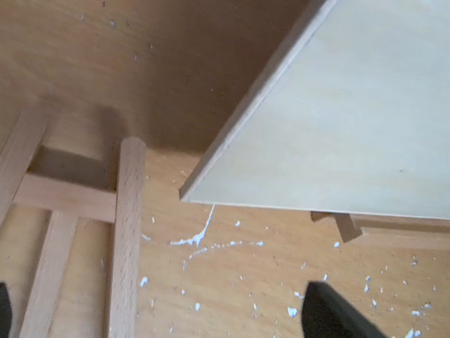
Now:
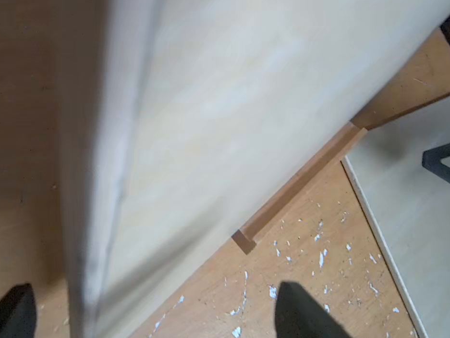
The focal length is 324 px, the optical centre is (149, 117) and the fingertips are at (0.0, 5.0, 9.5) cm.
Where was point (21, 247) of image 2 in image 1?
[170, 110]
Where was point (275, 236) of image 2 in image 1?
[371, 271]
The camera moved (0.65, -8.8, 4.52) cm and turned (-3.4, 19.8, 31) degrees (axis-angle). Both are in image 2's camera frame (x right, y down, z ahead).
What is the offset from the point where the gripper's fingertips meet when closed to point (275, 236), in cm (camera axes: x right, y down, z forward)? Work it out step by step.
Match in image 1: (371, 271)
Lens distortion: small
Without the rotation = (371, 271) rotated by (3.4, -19.8, -31) degrees = (268, 141)
Disparity in y = 141 - 236 = -95 px
Pixels from centre = 141 - 117 = 24 px
Depth = (focal length · move down - pixels from centre · move ahead) / disparity = (324 · (-8.8) - 24 · 4.52) / (-95) = (-2851.2 - 108.48) / (-95) = -2959.68 / (-95) = 31.2 cm
Right of the camera ≈ 12.1 cm
Down from the camera ≈ 10.7 cm
From the fingertips = (right, down, depth) - fingertips = (12.1, 10.7, 31.2) - (0.0, 5.0, 9.5) = (12.1, 5.7, 21.7) cm
Would the fingertips close on that exact spot? no
